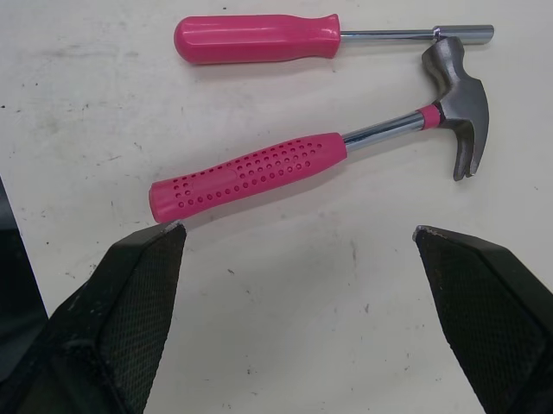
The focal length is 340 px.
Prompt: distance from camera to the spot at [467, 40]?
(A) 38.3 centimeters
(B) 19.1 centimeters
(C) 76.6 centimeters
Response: B

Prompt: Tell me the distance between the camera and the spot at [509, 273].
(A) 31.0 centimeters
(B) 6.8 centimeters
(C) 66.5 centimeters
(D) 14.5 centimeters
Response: B

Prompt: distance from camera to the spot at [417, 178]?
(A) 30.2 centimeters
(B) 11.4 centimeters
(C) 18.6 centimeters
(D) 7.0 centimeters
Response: C

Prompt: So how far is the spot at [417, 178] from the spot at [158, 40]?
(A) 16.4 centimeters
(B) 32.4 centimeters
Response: A

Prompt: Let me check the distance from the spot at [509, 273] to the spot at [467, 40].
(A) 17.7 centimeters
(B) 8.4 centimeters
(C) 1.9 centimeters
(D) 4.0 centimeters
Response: A

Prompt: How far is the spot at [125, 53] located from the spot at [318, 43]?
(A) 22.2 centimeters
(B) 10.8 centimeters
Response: B

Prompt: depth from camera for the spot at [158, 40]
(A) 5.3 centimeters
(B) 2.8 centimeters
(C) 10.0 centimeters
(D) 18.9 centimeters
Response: D

